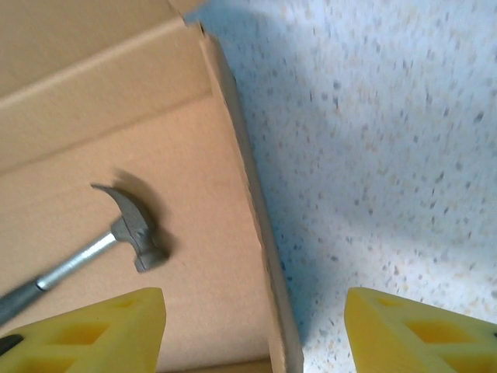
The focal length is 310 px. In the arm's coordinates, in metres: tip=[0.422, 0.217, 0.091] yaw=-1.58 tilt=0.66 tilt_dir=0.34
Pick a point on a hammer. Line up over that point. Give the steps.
Hammer: pixel (135, 228)
Spot straight below the gripper: (290, 274)
Offset right in the picture ≈ -0.091 m
Offset up in the picture ≈ 0.026 m
Picture right, in the arm's axes = (cos(yaw), sin(yaw)) = (cos(-1.58), sin(-1.58)) = (-0.009, -1.000)
Picture up, in the arm's axes = (-sin(yaw), cos(yaw)) = (1.000, -0.009)
Move = offset right × picture right + offset up × picture up = -0.091 × (-0.009, -1.000) + 0.026 × (1.000, -0.009) = (0.027, 0.091) m
Goal = tip + move = (0.422, 0.217) + (0.027, 0.091) = (0.449, 0.308) m
Length of the move = √(0.027² + 0.091²) = 0.095 m
Lined up already (within 0.02 m)? 0.095 ≥ 0.02, so no
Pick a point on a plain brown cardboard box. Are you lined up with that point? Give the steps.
Plain brown cardboard box: pixel (118, 92)
Spot straight below the gripper: (290, 274)
Offset right in the picture ≈ -0.093 m
Offset up in the picture ≈ 0.104 m
Picture right, in the arm's axes = (cos(yaw), sin(yaw)) = (cos(-1.58), sin(-1.58)) = (-0.009, -1.000)
Picture up, in the arm's axes = (-sin(yaw), cos(yaw)) = (1.000, -0.009)
Move = offset right × picture right + offset up × picture up = -0.093 × (-0.009, -1.000) + 0.104 × (1.000, -0.009) = (0.105, 0.092) m
Goal = tip + move = (0.422, 0.217) + (0.105, 0.092) = (0.527, 0.309) m
Length of the move = √(0.105² + 0.092²) = 0.140 m
Lined up (within 0.02 m)? 0.140 ≥ 0.02, so no
